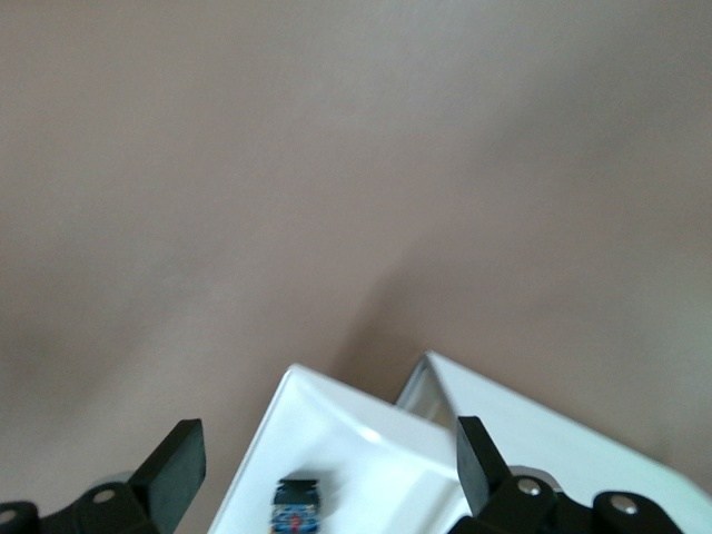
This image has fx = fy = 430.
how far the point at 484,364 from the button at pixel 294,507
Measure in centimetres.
26 centimetres
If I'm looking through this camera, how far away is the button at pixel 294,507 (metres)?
0.32 metres
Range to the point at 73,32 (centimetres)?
41 centimetres
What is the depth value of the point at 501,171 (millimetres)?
442 millimetres
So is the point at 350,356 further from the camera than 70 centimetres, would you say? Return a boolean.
false
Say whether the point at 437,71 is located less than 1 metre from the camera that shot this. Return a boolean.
true
